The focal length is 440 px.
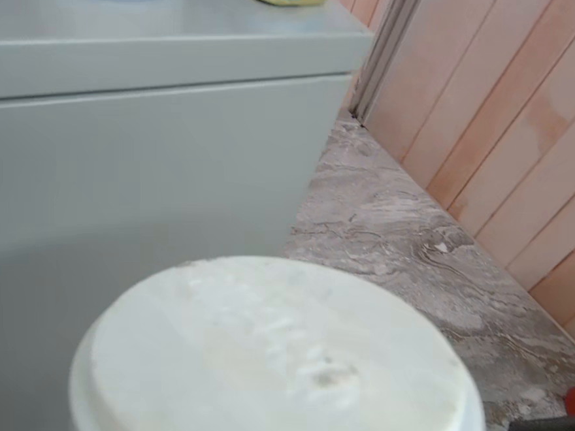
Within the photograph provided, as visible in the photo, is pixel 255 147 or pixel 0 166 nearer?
pixel 0 166

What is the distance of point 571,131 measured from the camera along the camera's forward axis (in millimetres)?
673

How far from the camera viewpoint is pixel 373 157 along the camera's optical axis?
0.814 metres

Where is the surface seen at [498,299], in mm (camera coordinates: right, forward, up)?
(302, 660, -115)

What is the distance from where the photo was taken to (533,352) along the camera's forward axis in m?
0.610

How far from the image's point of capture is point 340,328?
2.98 inches

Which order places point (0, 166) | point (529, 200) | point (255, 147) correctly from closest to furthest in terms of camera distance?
point (0, 166) < point (255, 147) < point (529, 200)

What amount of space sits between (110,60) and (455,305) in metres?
0.578

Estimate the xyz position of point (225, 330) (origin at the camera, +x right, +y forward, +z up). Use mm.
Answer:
(-11, 72, -18)

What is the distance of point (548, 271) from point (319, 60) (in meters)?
0.673

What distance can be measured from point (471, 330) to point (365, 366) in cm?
59.4

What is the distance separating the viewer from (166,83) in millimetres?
181

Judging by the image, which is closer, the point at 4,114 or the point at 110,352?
the point at 110,352

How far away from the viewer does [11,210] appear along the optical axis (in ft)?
0.594

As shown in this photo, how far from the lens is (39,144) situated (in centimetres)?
16.8

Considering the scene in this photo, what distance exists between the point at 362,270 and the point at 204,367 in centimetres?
56.5

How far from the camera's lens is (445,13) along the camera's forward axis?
2.528 ft

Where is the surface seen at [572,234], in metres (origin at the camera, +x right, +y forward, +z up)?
(0.425, 0.699, -0.028)

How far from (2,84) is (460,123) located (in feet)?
2.519

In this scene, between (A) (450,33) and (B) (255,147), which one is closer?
(B) (255,147)

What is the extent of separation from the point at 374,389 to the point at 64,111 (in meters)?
0.154

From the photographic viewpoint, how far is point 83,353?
0.067m

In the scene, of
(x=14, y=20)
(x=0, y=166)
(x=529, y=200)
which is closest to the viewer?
(x=14, y=20)
